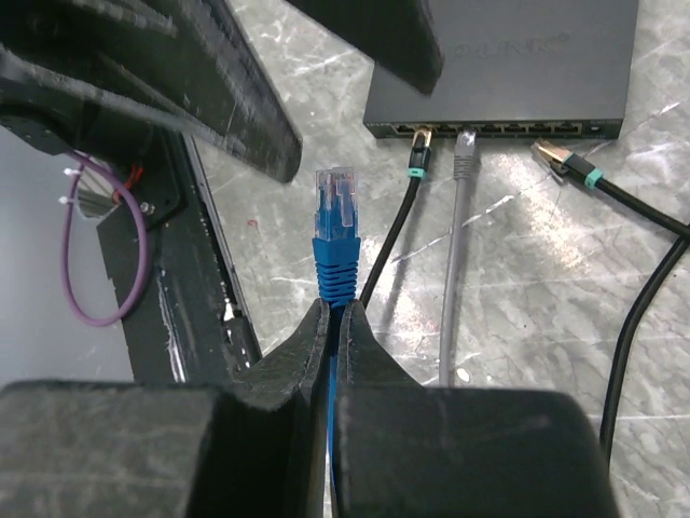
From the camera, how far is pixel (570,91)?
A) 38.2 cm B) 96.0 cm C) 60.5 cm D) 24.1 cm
D)
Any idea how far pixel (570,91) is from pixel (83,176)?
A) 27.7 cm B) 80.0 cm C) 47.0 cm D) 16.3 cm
C)
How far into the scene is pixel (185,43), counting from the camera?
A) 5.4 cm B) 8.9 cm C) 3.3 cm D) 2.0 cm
B)
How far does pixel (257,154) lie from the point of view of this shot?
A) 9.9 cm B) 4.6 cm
A)
